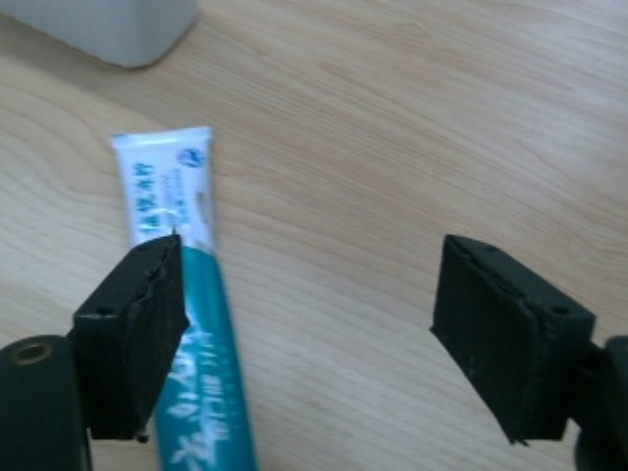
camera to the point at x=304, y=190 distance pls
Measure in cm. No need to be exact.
It's 21 cm away.
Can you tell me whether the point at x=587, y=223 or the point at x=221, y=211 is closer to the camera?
The point at x=221, y=211 is closer to the camera.
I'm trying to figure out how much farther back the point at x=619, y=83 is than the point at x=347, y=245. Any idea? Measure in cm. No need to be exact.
About 8 cm further away.
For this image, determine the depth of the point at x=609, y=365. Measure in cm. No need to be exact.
Looks like 7 cm.
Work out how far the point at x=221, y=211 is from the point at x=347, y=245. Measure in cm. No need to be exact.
That's roughly 6 cm.
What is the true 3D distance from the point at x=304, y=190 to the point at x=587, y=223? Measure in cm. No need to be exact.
About 15 cm, straight-line.
